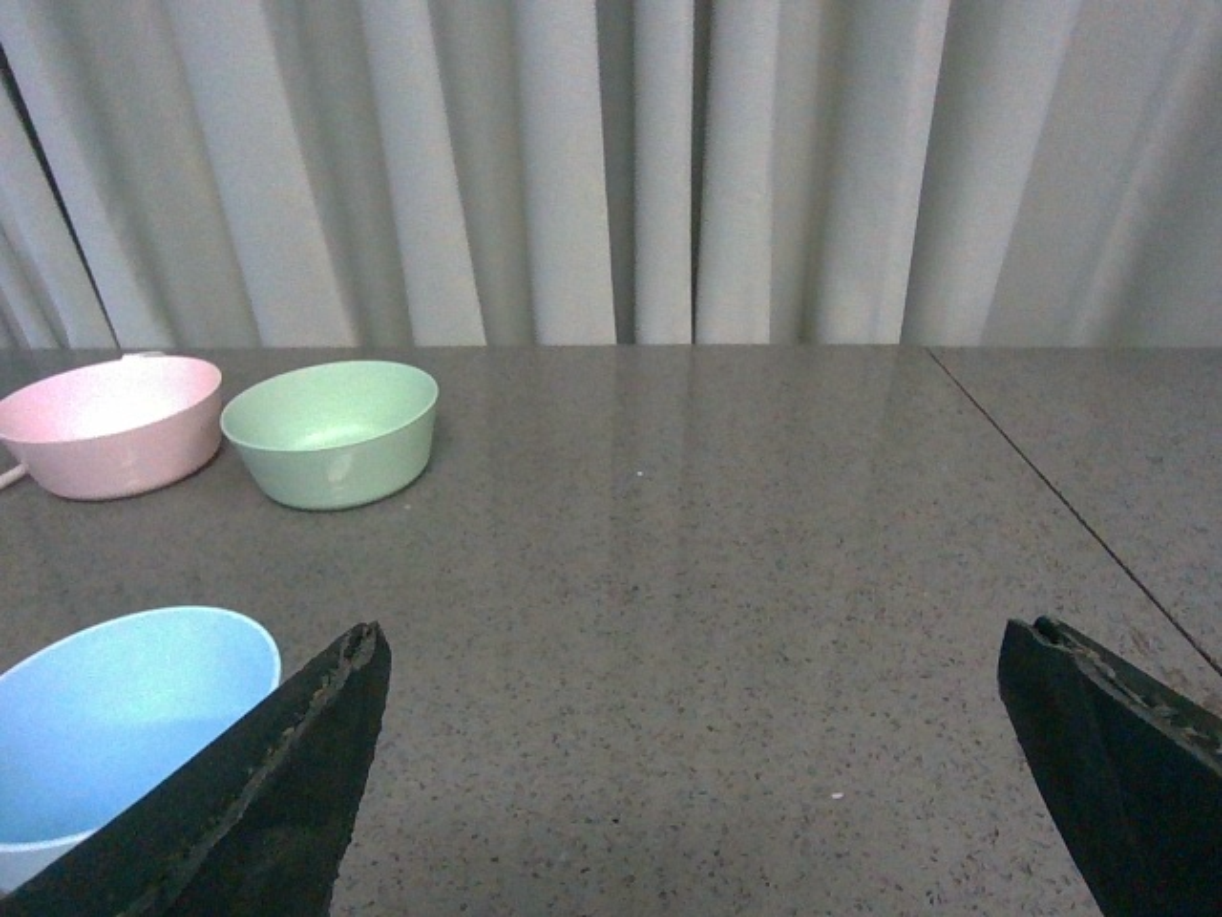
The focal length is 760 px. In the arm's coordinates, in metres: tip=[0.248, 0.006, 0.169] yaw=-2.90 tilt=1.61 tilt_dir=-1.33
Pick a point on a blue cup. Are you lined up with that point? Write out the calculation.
Blue cup: pixel (117, 705)
Spot straight below the gripper: below the image
Offset right in the image ≈ -0.160 m
Offset up in the image ≈ 0.088 m
Image right, in the arm's axes = (cos(yaw), sin(yaw)) = (cos(-2.90), sin(-2.90)) = (-0.971, -0.239)
Image up, in the arm's axes = (-sin(yaw), cos(yaw)) = (0.239, -0.971)
Move = offset right × image right + offset up × image up = -0.160 × (-0.971, -0.239) + 0.088 × (0.239, -0.971) = (0.176, -0.047) m
Target = tip + move = (0.248, 0.006) + (0.176, -0.047) = (0.424, -0.041) m
Length of the move = √(0.176² + (-0.047)²) = 0.182 m
Lined up (within 0.02 m)? 0.182 ≥ 0.02, so no
